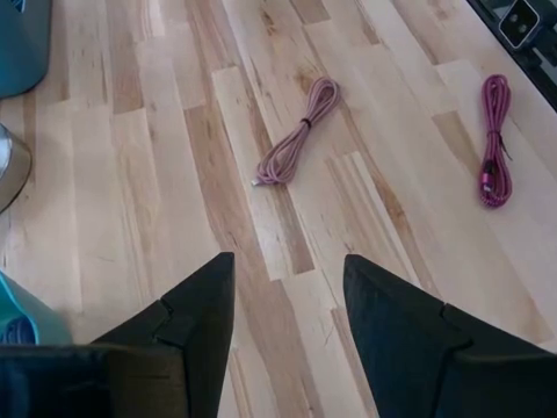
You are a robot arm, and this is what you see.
Prompt: Is point (361, 143) nearer to the camera than point (205, 377), or the other way round?
Response: point (205, 377)

Prompt: How much larger is the depth of point (390, 28) than that of point (477, 161) (inches)?
Response: about 3.7 inches

Prompt: How far does the camera sit from point (362, 220) (inches)?
Response: about 15.2 inches

Prompt: Range to point (128, 221) (inches)?
Response: about 15.4 inches

Prompt: Please report the distance between the lens and point (445, 252). [inches]
Response: about 14.5 inches

